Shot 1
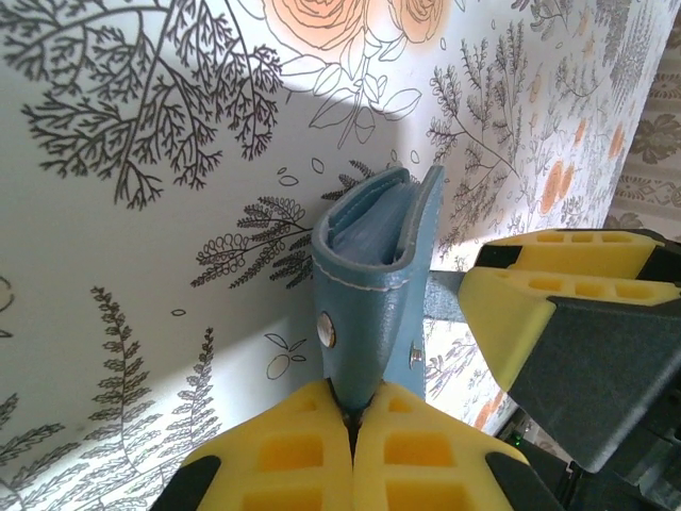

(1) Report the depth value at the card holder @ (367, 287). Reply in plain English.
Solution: Approximately 6.9 cm.
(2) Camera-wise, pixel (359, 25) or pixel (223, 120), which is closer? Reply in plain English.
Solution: Pixel (223, 120) is closer.
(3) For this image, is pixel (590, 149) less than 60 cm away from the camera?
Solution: Yes.
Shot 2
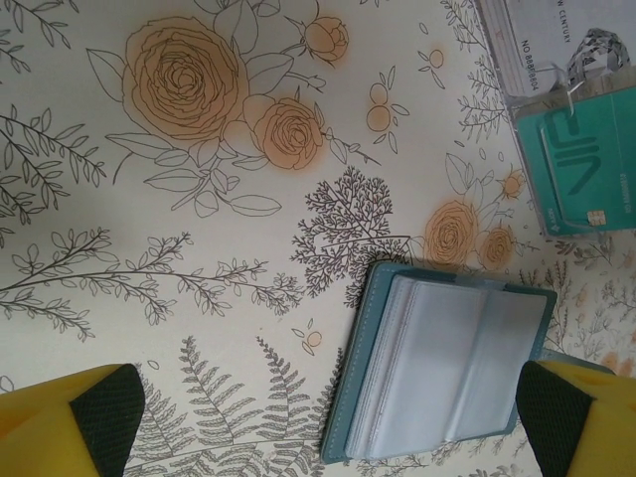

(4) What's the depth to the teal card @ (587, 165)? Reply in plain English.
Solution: 20.7 cm, roughly.
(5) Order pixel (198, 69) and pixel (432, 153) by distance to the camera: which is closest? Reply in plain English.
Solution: pixel (198, 69)
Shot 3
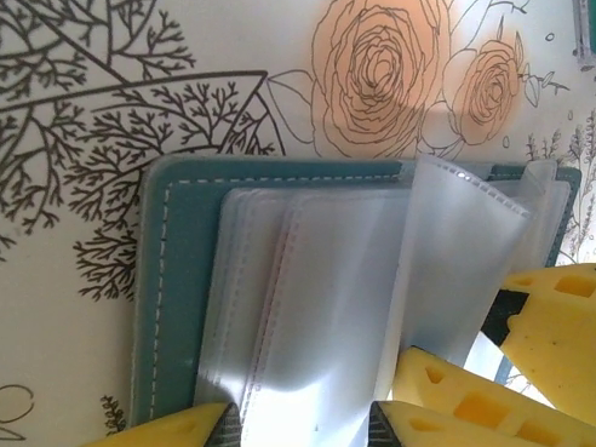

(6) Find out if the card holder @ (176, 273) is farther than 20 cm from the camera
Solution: No.
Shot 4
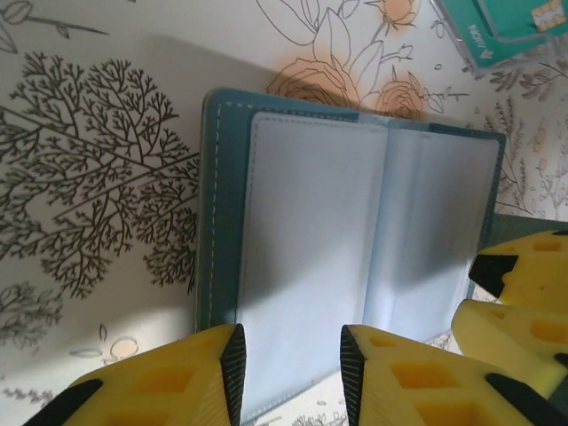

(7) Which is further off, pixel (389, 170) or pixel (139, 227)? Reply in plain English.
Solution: That's pixel (389, 170).
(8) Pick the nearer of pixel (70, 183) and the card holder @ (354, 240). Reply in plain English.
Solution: Pretty sure it's pixel (70, 183).
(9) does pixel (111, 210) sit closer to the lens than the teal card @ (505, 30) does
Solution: Yes.
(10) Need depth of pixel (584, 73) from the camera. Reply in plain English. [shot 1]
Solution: 27.1 cm or so.
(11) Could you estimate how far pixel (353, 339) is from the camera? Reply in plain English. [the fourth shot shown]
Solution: 7.9 cm, roughly.
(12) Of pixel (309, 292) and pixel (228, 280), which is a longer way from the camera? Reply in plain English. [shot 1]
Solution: Pixel (309, 292) is further away.
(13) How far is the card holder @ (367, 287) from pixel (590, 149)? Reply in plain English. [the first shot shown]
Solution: Straight line: 36.8 cm.
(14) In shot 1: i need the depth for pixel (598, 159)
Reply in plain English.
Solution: Around 40.0 cm.
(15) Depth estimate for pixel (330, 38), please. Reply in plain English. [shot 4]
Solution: 11.1 cm.
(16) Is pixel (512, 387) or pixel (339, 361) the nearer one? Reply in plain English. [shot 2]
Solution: The closer one is pixel (339, 361).
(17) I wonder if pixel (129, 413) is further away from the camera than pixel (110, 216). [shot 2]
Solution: No.
